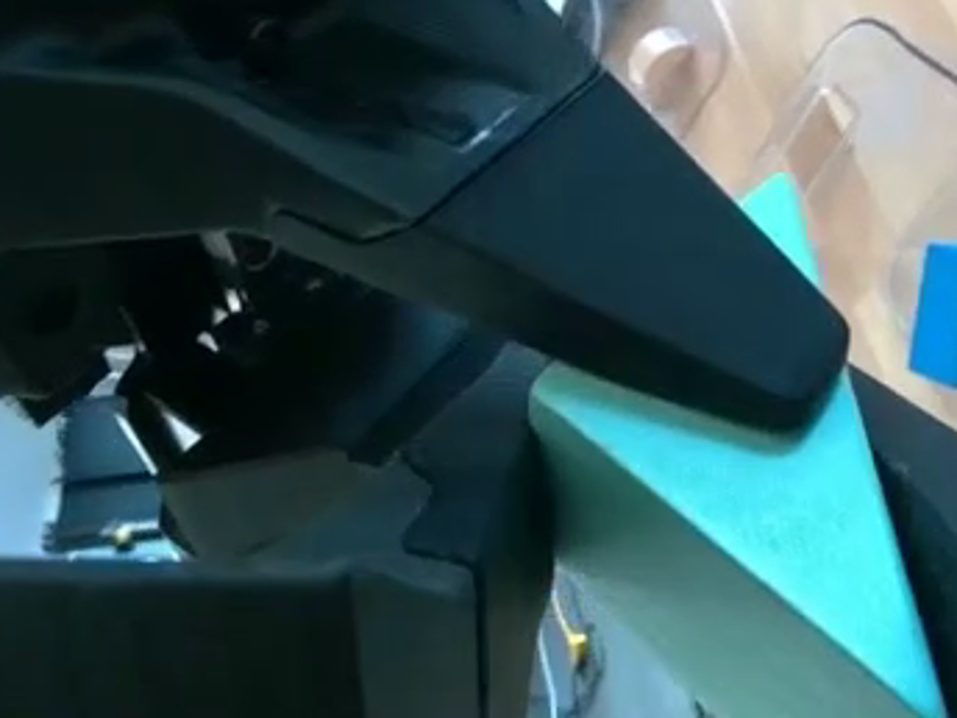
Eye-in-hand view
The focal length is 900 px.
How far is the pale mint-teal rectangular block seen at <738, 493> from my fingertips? 3.9 cm
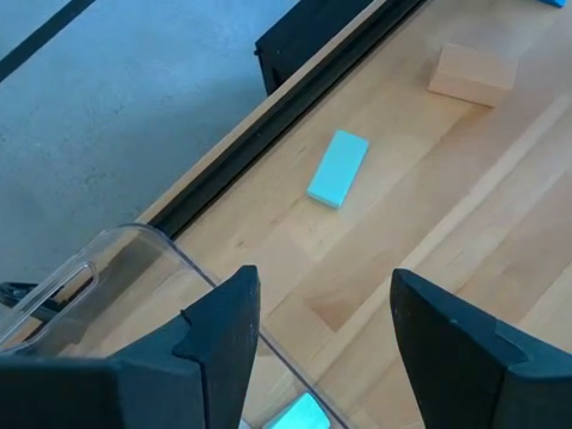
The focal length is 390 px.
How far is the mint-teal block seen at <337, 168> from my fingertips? 22.2 cm
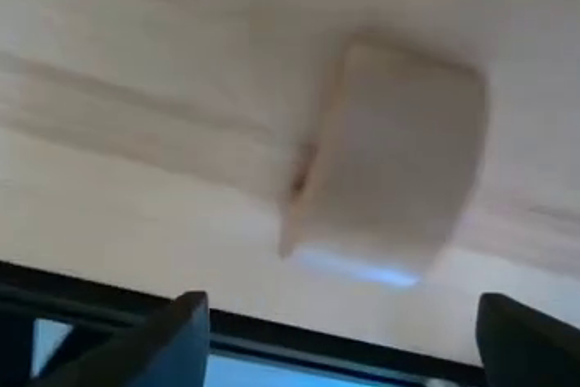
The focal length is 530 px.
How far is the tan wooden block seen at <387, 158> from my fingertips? 3.4 cm
